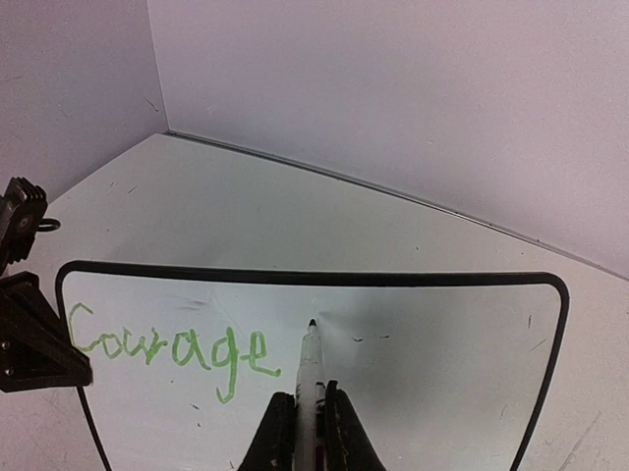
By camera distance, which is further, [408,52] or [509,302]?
[408,52]

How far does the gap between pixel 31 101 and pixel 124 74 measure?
0.219 meters

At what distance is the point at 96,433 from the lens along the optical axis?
17.4 centimetres

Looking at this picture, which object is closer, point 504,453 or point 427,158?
point 504,453

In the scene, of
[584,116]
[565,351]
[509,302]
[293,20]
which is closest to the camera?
[509,302]

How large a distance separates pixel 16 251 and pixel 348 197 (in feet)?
1.486

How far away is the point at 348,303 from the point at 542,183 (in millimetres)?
448

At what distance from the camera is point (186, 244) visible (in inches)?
17.83

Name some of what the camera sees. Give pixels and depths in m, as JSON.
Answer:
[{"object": "white marker", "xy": [312, 358], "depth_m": 0.116}]

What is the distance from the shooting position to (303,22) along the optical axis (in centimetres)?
46.4

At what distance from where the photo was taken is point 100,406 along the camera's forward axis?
169mm

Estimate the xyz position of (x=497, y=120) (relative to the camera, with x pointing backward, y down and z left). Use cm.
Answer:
(-41.1, -16.5, -27.3)

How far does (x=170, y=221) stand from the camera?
49.1 centimetres

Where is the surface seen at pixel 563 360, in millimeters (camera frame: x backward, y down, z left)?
(-301, 148, -304)

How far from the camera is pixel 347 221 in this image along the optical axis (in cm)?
49.0

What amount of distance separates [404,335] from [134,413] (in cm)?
16.4

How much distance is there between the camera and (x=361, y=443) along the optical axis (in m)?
0.066

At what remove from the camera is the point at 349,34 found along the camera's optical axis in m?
0.444
